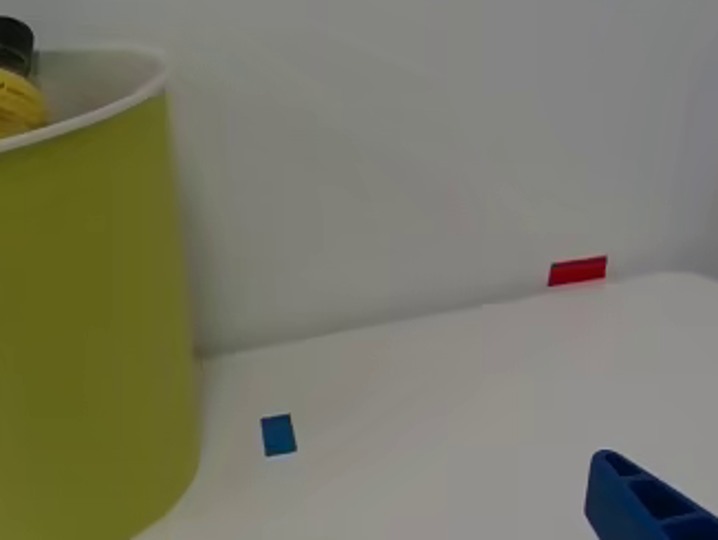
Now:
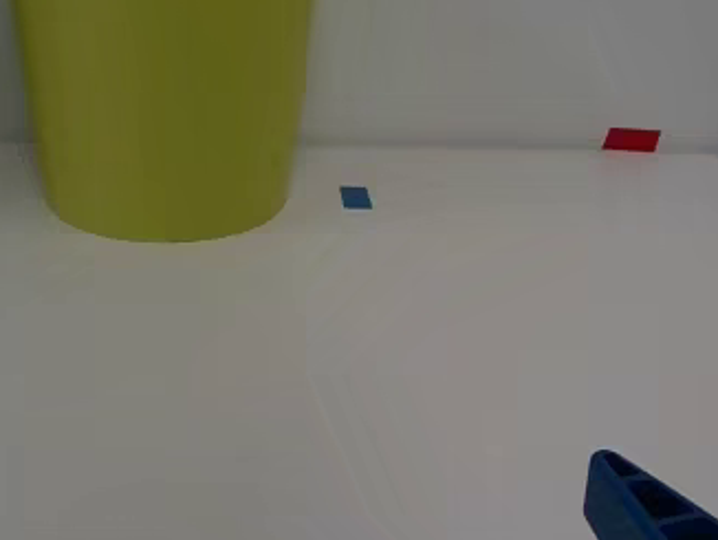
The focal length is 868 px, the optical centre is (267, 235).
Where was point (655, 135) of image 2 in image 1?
[602, 261]
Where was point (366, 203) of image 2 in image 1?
[290, 441]
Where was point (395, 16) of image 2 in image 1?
[292, 204]
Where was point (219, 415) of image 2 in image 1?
out of view
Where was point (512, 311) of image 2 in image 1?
out of view
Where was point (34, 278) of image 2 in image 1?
out of view
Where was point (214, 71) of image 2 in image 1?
[73, 388]
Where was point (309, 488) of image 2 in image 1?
out of view
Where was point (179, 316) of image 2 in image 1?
out of view
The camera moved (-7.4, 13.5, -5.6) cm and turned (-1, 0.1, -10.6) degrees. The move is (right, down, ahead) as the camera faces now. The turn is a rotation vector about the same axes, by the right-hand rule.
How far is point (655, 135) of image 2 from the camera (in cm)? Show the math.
Match in image 1: (602, 261)
Lens distortion: small
With the camera's turn undone = (602, 261) rotated by (1, -0.1, 10.6) degrees = (591, 307)
Shift in y = 307 - 135 = 172 px
Pixels from centre = 307 - 235 = 72 px
Depth = (focal length * move down - pixels from centre * move ahead) / shift = (868 * 13.5 - 72 * (-5.6)) / 172 = (11718 - (-403.2)) / 172 = 12121.2 / 172 = 70.5 cm
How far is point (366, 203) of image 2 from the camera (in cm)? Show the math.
Match in image 1: (290, 441)
Lens distortion: small
With the camera's turn undone = (290, 441) rotated by (1, -0.1, 10.6) degrees = (252, 426)
Shift in y = 426 - 203 = 223 px
Pixels from centre = 426 - 235 = 191 px
Depth = (focal length * move down - pixels from centre * move ahead) / shift = (868 * 13.5 - 191 * (-5.6)) / 223 = (11718 - (-1069.6)) / 223 = 12787.6 / 223 = 57.3 cm
